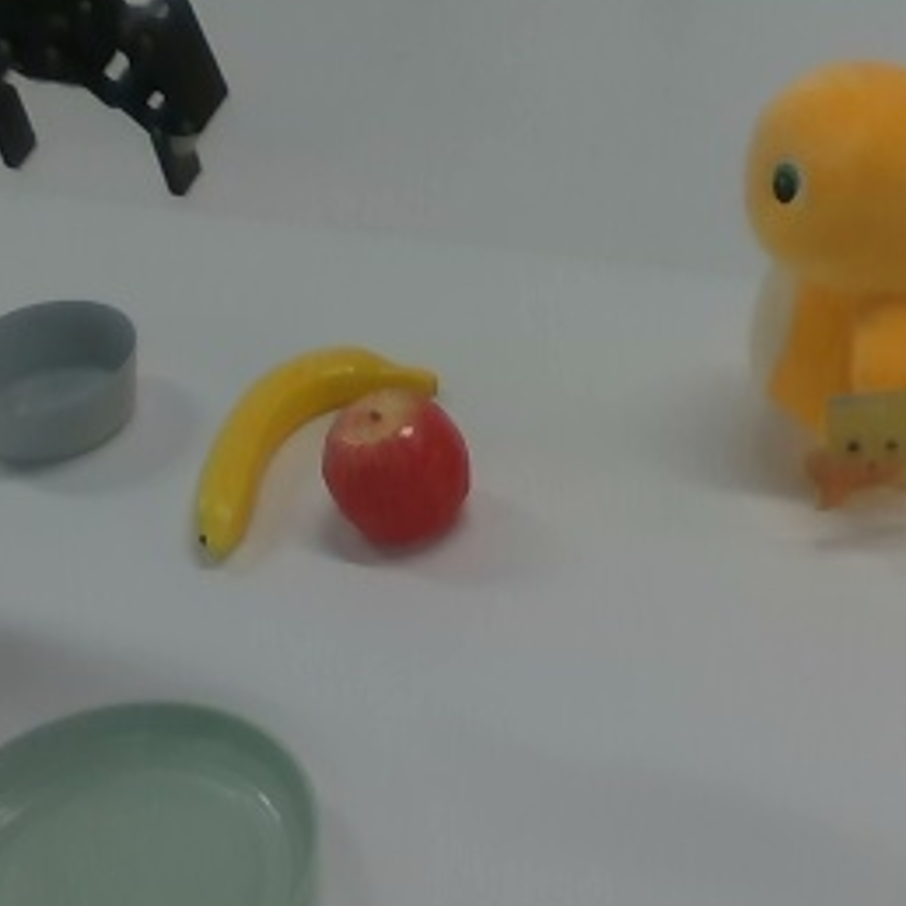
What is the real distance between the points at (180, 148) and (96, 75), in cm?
5.4
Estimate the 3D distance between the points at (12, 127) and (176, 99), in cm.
11.9
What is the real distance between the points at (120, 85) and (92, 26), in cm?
3.3
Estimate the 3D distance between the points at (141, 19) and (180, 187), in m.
0.10
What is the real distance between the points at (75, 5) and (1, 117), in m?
0.10
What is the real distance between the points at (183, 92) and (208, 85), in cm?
2.3
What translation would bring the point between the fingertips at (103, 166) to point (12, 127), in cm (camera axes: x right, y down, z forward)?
-4.4, -1.9, 0.3
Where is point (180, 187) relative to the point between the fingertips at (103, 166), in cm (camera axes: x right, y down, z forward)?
3.9, 1.2, -3.0
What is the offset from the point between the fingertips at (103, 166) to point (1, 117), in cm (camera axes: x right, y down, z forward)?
-4.7, -2.3, -0.6
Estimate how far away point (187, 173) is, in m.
0.97
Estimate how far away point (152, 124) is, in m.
0.95
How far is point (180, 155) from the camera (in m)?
0.97
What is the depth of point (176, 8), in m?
0.92
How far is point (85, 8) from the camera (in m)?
0.91
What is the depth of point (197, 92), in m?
0.94
